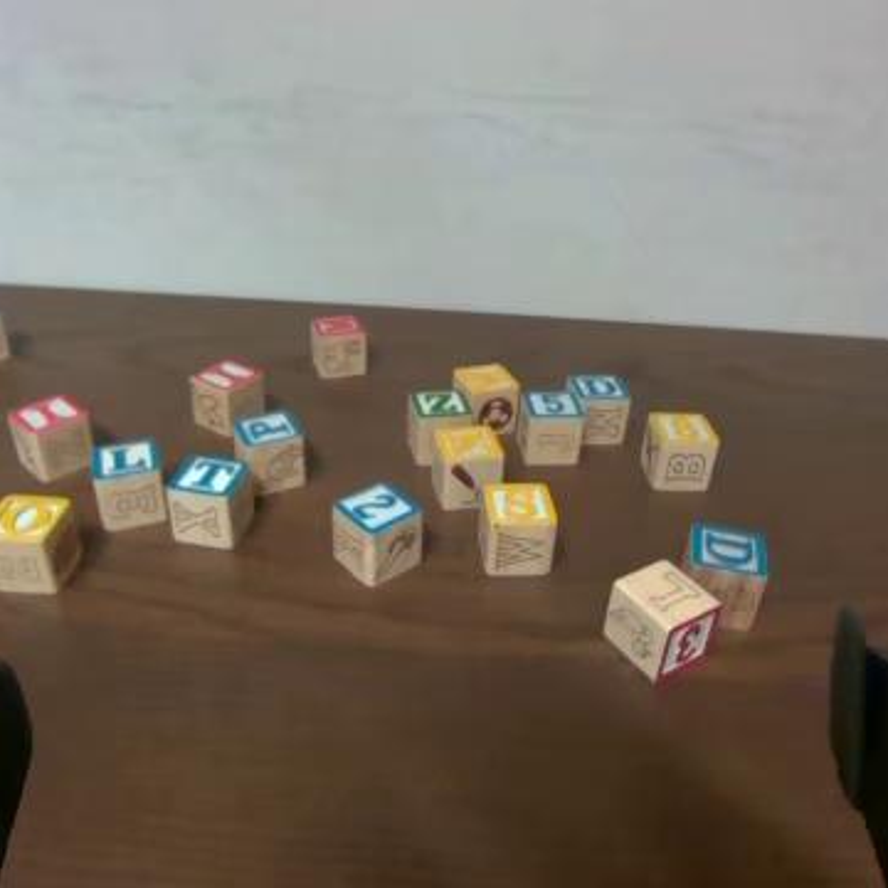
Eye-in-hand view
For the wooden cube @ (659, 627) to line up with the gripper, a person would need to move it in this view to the left.
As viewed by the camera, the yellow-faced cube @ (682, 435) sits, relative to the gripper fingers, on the right.
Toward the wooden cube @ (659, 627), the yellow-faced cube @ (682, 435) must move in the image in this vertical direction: down.
